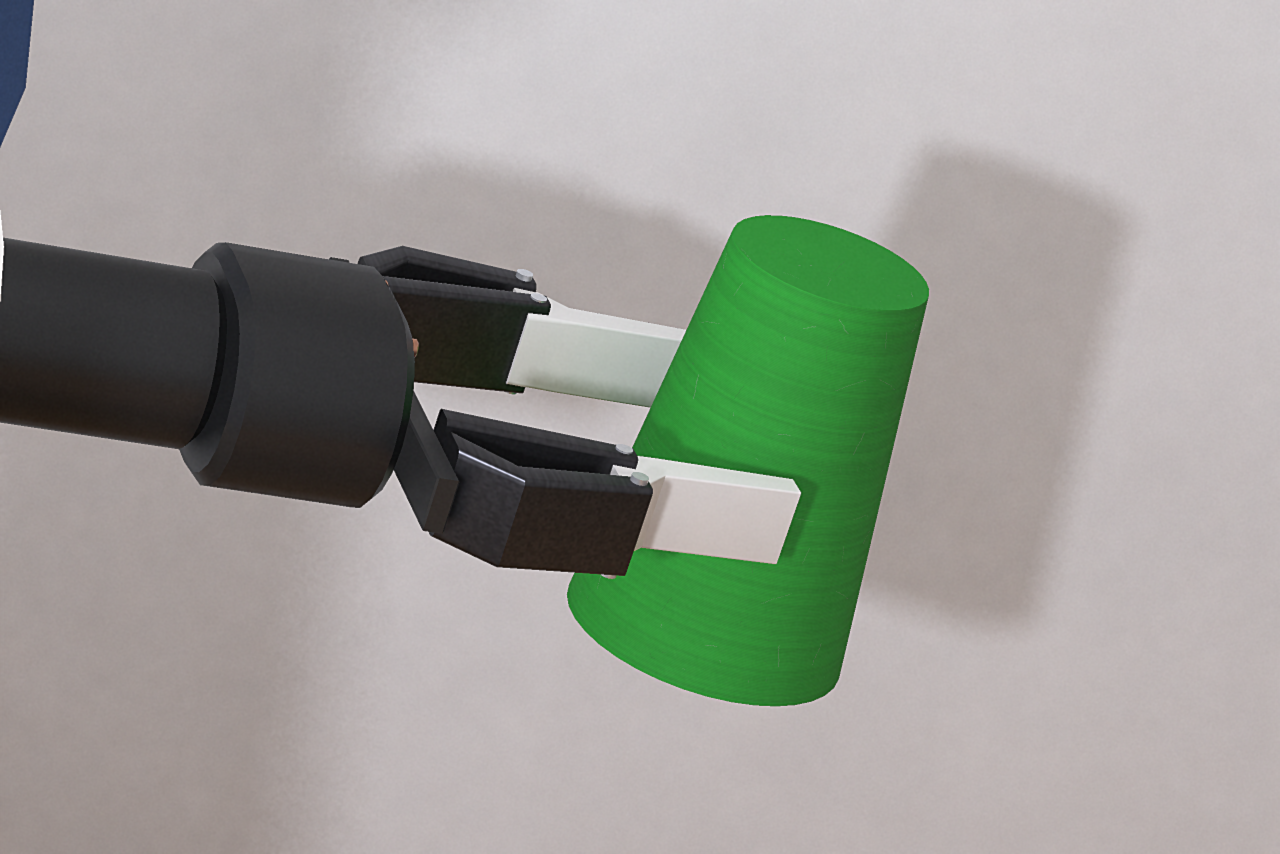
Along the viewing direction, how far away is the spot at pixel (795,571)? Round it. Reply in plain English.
The depth is 1.3 m.
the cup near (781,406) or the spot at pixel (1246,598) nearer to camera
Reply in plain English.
It's the cup near (781,406).
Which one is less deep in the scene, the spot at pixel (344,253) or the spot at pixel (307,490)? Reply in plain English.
The spot at pixel (307,490) is nearer.
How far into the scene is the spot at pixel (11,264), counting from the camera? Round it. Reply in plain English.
Roughly 1.2 m.
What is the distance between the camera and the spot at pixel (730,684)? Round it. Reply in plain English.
Approximately 1.3 m.
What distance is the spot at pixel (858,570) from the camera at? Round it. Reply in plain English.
About 1.3 m from the camera.
